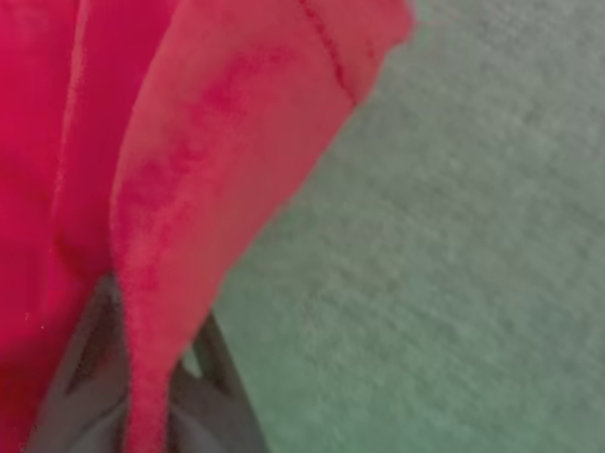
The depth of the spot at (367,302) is 11.9 cm.
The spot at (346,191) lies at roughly 12.3 cm from the camera.
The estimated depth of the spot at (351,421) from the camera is 11.2 cm.
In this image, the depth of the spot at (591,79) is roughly 13.8 cm.
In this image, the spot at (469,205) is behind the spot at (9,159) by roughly 2.4 cm.
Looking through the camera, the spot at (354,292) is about 11.8 cm away.
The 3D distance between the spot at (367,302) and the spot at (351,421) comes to 1.9 cm.
